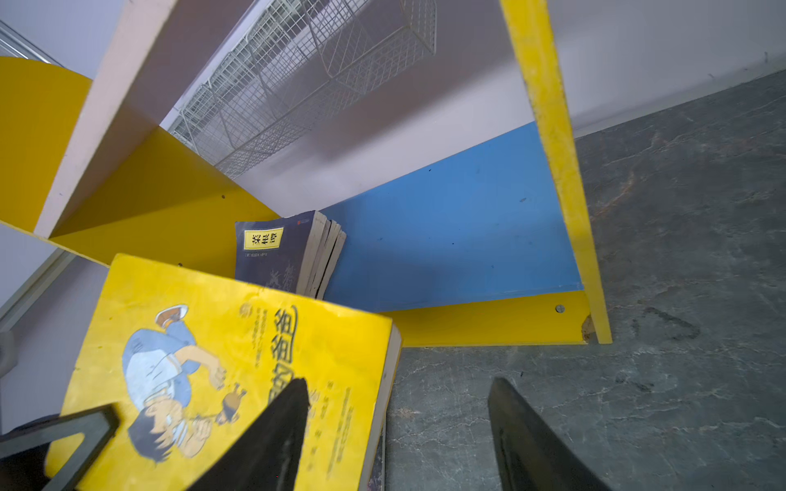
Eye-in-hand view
In mm, how far is the yellow cartoon book from the fingertips along x, y and z, given camera axes x right, y down, z forward? Positive values mean it lies in that axis's positive direction from the fingertips.
(-129, 15, 85)
